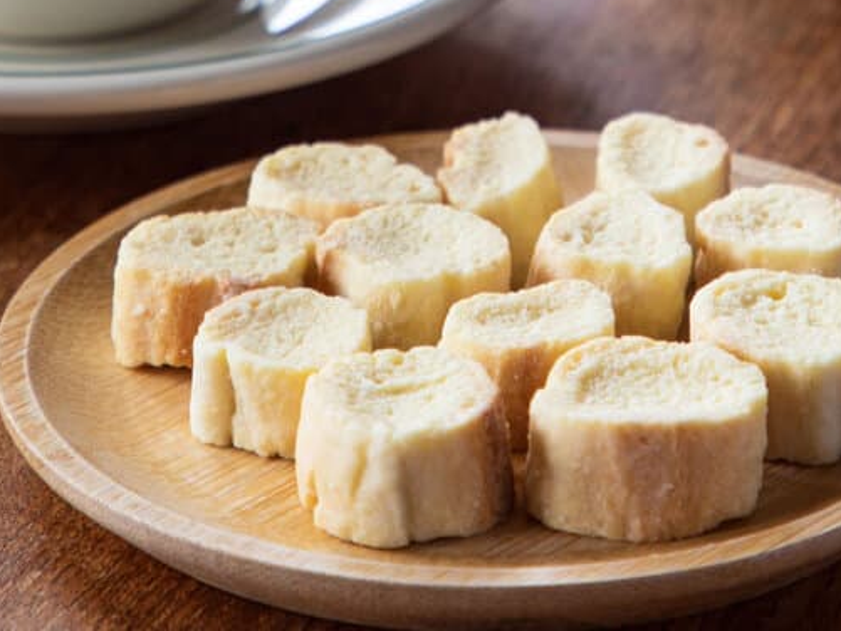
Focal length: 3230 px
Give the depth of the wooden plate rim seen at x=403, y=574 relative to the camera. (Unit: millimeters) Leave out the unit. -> 433
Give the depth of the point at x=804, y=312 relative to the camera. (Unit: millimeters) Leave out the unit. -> 476
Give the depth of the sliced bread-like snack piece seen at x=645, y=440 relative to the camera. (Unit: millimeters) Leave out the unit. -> 443
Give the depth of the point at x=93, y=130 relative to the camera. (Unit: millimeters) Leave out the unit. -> 583
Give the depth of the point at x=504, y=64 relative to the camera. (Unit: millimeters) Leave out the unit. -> 615
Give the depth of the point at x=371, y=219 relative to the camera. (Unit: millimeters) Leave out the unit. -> 502
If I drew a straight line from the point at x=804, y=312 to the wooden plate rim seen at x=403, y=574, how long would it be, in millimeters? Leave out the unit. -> 79
